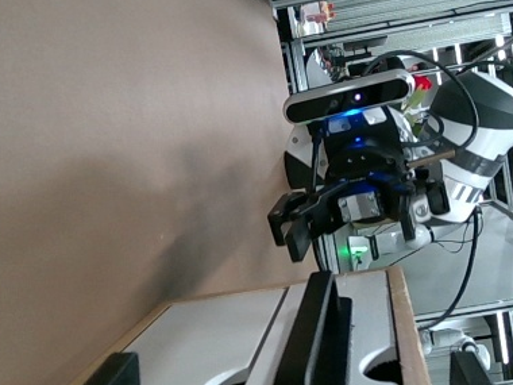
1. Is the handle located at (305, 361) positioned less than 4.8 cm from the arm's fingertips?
yes
